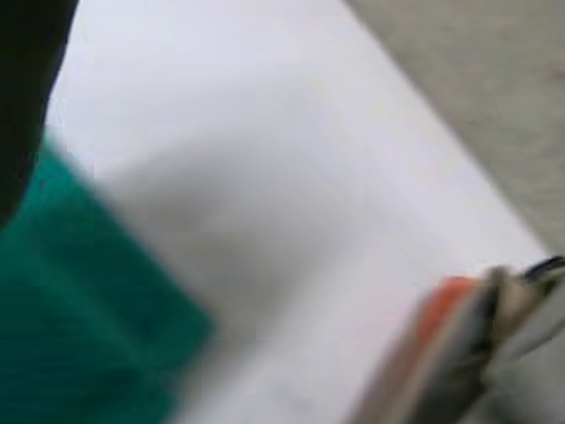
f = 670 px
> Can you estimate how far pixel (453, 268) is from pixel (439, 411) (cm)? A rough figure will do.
around 23 cm
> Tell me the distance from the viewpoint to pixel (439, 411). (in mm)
around 222 mm
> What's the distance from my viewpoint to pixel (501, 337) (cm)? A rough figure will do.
around 24 cm
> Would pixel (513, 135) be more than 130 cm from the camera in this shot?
no
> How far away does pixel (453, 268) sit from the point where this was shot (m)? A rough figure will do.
around 0.44 m
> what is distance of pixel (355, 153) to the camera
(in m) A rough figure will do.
around 0.44 m
